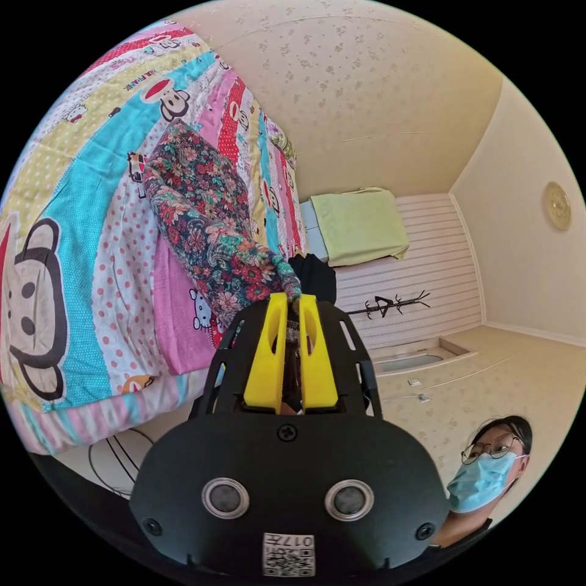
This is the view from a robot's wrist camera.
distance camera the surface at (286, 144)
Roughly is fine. The surface at (286, 144) sits about 113 centimeters away.
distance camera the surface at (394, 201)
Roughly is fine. The surface at (394, 201) sits about 209 centimeters away.
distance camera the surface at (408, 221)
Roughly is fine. The surface at (408, 221) sits about 232 centimeters away.
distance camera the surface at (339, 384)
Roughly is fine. The surface at (339, 384) sits about 7 centimeters away.
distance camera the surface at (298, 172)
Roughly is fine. The surface at (298, 172) sits about 170 centimeters away.
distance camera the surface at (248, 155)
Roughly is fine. The surface at (248, 155) sits about 65 centimeters away.
